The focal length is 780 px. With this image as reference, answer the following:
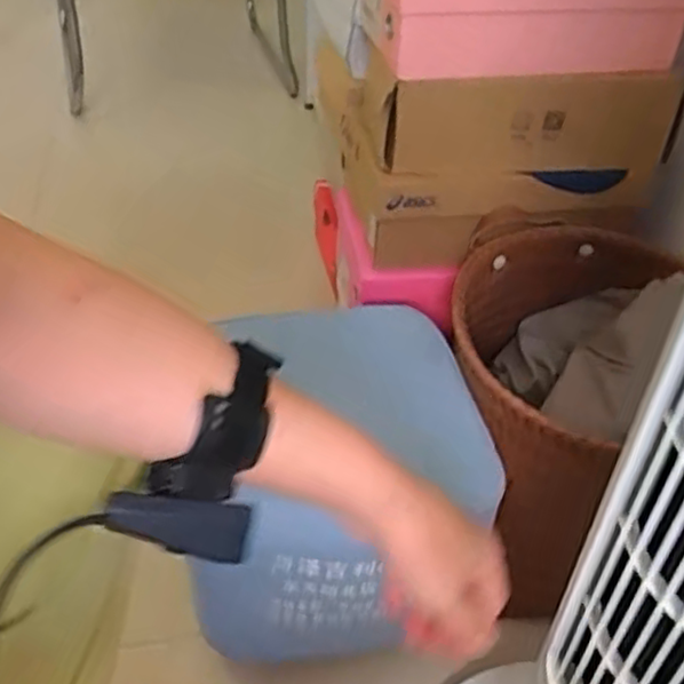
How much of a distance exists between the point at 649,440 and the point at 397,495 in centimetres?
13.5

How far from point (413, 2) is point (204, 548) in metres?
0.545

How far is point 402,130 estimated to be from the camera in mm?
772

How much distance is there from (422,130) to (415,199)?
0.068 m

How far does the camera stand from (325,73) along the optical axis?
3.618 feet

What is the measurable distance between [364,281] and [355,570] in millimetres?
341

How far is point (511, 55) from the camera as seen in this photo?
30.35 inches

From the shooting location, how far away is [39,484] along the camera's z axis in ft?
1.266

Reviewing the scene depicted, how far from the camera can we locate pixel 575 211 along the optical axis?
845mm

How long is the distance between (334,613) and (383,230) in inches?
15.25

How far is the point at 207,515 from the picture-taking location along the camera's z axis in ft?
1.228

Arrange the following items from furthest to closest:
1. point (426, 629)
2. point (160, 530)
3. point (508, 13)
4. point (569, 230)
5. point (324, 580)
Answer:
1. point (569, 230)
2. point (508, 13)
3. point (324, 580)
4. point (426, 629)
5. point (160, 530)

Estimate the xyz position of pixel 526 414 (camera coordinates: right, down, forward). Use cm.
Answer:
(15.0, 5.9, 63.5)

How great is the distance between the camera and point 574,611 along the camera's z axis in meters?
0.420

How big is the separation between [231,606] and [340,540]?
122mm

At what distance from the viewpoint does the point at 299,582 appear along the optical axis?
0.627 metres

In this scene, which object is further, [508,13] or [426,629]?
[508,13]

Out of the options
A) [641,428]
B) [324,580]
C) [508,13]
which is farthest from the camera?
[508,13]

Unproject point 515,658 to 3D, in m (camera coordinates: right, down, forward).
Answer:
(0.170, 0.310, 0.773)

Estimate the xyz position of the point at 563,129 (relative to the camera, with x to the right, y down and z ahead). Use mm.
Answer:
(230, -221, 810)

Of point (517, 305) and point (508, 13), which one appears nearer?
point (508, 13)

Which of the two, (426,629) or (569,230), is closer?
(426,629)

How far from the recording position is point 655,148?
0.837 m
